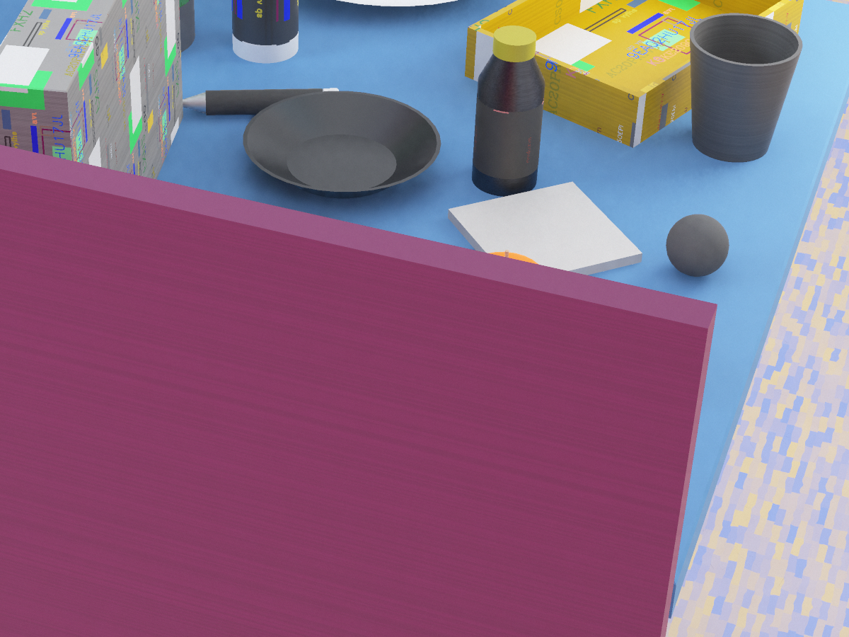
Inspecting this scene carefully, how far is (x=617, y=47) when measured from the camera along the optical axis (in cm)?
161.4

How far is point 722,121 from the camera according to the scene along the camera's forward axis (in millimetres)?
1455

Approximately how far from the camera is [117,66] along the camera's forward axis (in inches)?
49.98

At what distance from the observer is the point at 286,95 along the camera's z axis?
4.911 ft

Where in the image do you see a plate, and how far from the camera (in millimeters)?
(342,142), 1470 millimeters

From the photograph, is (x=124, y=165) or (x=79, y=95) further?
(x=124, y=165)

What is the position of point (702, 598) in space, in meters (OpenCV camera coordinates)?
(0.284, 0.286, 2.009)

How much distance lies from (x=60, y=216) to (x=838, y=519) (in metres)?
1.35

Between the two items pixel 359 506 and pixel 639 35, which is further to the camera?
pixel 639 35

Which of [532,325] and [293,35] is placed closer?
[532,325]

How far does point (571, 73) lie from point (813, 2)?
1.042 ft

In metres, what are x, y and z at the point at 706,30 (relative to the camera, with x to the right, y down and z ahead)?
(0.212, -0.216, 1.476)

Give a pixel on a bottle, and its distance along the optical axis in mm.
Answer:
(509,115), 1386 mm

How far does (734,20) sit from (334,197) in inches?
13.23

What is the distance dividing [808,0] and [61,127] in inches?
31.00

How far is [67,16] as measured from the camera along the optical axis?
4.019 feet

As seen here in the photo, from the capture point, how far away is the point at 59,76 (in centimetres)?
116.3

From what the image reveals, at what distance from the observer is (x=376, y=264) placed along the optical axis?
901mm

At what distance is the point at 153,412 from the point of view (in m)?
1.00
